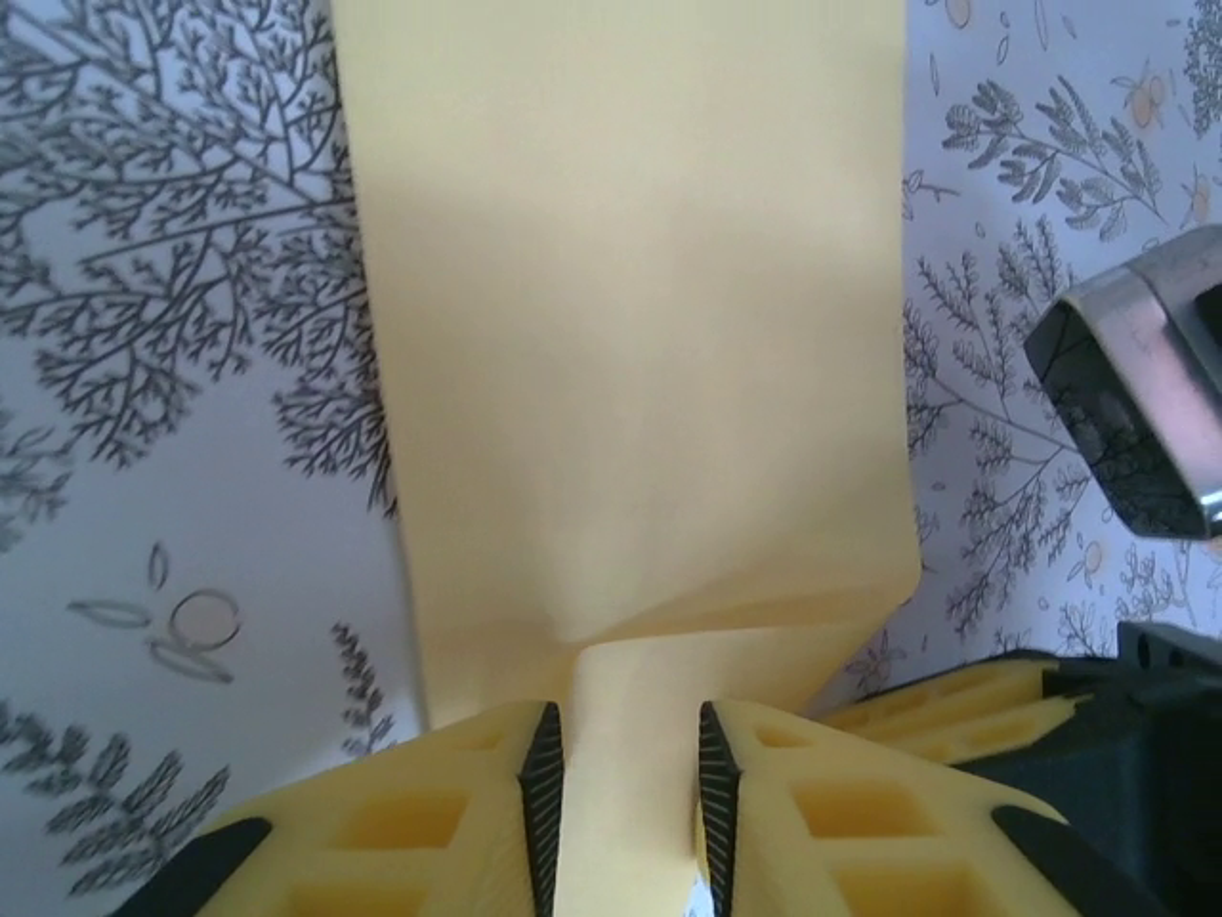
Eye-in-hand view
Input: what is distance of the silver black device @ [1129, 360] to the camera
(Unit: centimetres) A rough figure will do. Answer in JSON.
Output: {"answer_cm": 10}
